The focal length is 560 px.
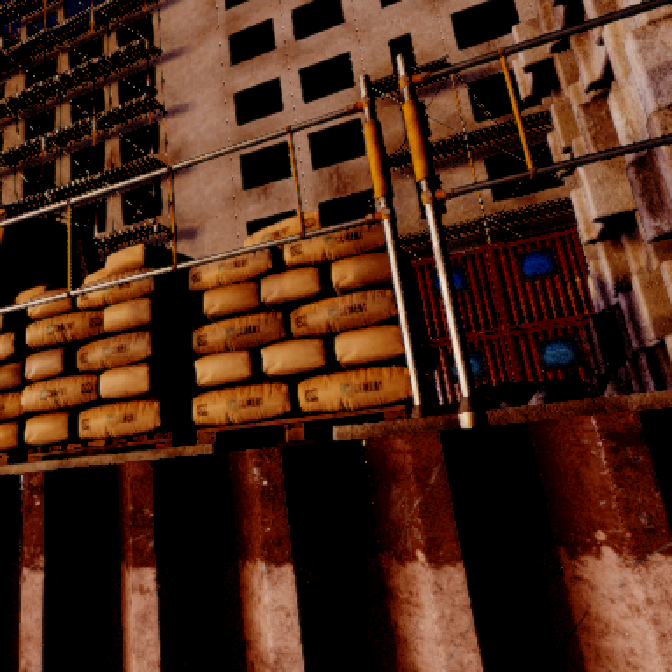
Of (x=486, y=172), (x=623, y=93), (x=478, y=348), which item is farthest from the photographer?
(x=486, y=172)

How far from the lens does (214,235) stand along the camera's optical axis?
97.1 ft

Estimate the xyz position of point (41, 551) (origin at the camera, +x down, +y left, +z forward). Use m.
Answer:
(0.81, 1.12, 2.06)

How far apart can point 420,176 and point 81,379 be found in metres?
2.37

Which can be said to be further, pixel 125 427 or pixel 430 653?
pixel 125 427

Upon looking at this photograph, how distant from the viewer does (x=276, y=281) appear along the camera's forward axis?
313cm

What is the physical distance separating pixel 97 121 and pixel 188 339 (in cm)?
3383

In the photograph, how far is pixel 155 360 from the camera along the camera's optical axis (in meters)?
3.24

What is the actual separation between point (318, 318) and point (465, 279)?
15.2m

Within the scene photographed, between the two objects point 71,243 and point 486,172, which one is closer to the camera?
point 71,243

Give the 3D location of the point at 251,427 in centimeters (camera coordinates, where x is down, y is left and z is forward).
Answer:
(48, 47, 305)

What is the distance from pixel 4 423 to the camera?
11.8 ft

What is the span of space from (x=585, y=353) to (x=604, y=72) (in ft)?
46.8

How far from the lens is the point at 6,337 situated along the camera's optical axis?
3636 mm

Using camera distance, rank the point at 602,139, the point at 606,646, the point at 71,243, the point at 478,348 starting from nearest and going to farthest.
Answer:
the point at 606,646, the point at 71,243, the point at 602,139, the point at 478,348

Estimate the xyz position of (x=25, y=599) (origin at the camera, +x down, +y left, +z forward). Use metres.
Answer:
(0.98, 1.17, 2.05)

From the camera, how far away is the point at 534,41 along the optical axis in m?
2.10

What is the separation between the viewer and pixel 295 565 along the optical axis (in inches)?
70.7

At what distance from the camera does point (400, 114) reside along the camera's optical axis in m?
27.6

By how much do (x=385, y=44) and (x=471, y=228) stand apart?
1124 cm

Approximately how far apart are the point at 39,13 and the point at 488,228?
117 ft

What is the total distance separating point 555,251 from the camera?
56.0 ft
